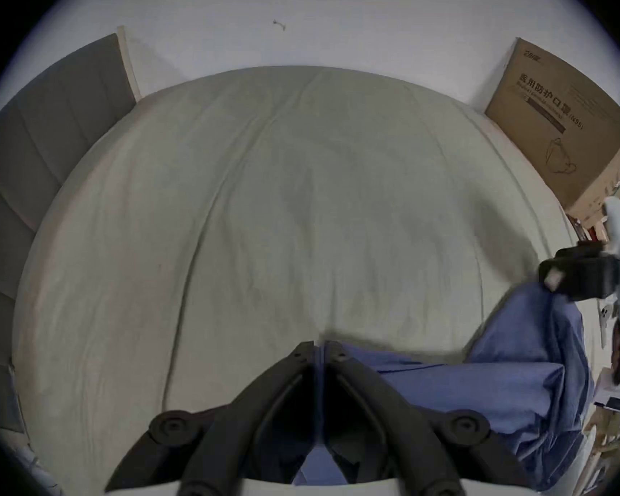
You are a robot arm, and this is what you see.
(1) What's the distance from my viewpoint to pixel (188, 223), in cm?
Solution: 16.9 centimetres
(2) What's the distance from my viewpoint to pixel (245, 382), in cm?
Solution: 11.0 centimetres
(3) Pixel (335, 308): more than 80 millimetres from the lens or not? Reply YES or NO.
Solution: YES
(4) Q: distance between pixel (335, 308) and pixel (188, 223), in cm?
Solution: 14.9 centimetres
